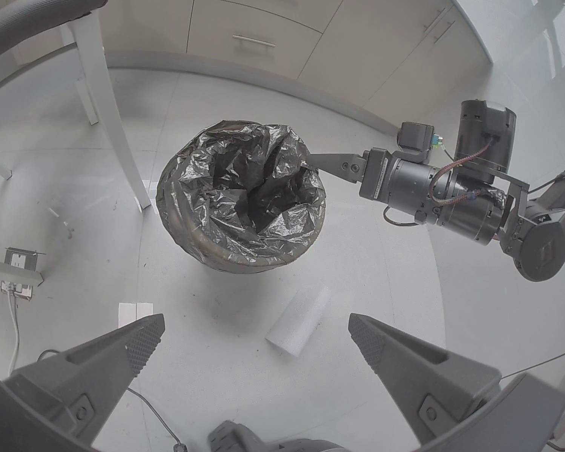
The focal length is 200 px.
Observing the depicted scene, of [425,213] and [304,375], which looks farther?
[304,375]

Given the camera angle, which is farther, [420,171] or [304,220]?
[304,220]

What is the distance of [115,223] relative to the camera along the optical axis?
0.363 meters

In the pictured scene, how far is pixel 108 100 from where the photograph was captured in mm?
149

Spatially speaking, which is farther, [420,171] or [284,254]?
[284,254]

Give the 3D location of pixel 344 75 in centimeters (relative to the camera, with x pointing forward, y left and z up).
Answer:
(69.5, -28.2, 62.9)

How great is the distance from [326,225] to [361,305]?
28.3cm

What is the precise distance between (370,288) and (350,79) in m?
0.841

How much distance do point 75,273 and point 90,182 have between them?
0.241 metres

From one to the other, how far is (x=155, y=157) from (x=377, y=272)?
81.1 cm

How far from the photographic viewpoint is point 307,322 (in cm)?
37.9

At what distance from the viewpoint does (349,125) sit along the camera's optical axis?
96.5 centimetres

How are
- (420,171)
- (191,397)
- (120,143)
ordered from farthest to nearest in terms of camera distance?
(191,397) → (120,143) → (420,171)

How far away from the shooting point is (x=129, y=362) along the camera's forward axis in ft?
0.174

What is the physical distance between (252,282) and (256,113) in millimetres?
625

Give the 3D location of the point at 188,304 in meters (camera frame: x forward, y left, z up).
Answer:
(0.382, 0.203, -0.175)

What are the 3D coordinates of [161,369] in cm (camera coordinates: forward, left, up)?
(30.4, 24.4, -30.9)

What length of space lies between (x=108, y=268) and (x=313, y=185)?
465 millimetres

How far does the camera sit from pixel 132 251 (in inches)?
14.28

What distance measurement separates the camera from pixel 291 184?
0.340 meters

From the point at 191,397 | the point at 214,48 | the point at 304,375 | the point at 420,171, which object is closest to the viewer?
the point at 420,171

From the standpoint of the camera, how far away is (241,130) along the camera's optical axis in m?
0.283

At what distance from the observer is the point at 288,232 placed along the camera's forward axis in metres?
0.279
